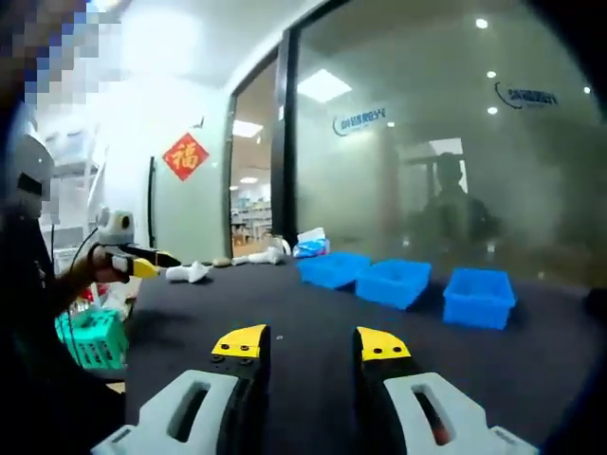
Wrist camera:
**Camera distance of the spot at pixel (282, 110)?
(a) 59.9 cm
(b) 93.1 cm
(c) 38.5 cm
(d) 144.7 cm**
b

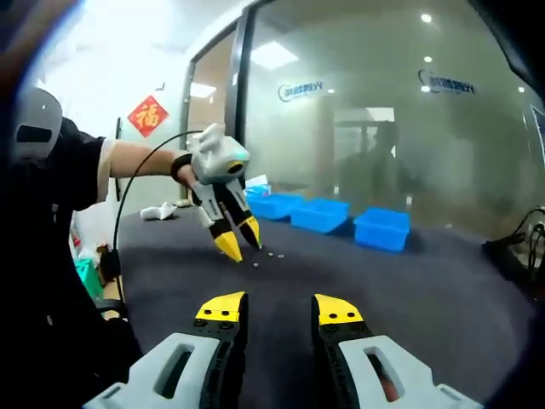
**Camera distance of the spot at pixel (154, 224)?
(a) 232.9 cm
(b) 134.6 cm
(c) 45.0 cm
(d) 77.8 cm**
c

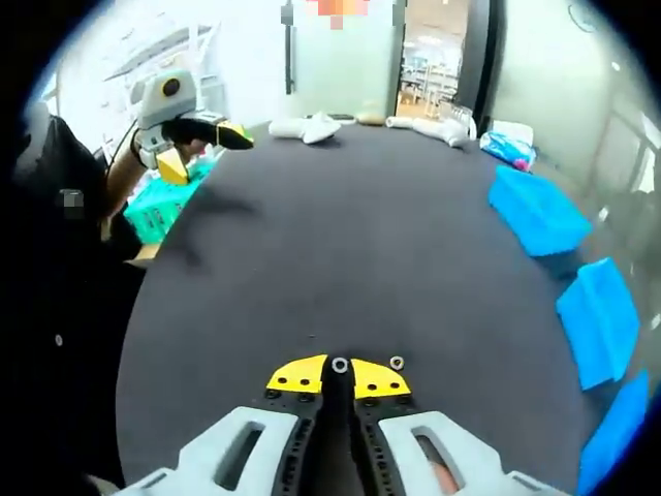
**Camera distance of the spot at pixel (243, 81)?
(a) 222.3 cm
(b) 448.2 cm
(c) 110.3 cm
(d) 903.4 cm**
c

